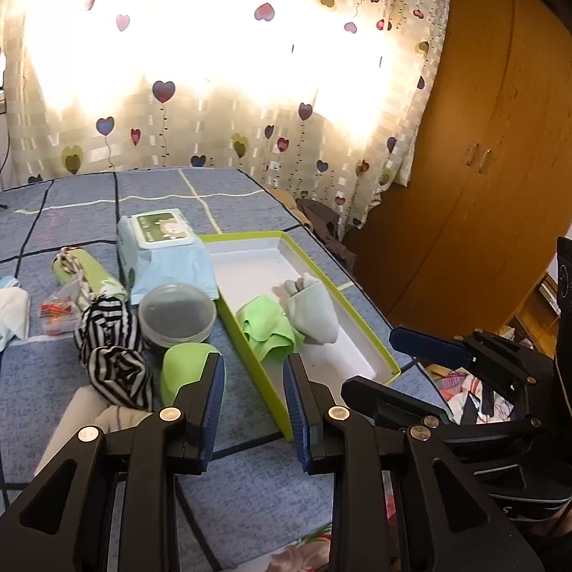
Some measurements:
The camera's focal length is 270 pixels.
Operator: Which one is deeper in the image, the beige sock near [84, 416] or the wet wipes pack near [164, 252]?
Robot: The wet wipes pack
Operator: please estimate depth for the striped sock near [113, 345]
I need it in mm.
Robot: 232 millimeters
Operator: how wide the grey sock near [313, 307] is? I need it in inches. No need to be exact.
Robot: 2 inches
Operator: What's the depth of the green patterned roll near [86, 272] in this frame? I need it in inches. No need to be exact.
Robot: 11 inches
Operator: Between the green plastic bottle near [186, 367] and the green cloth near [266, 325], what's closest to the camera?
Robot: The green plastic bottle
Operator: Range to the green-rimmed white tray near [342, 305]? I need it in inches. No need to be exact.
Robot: 14 inches
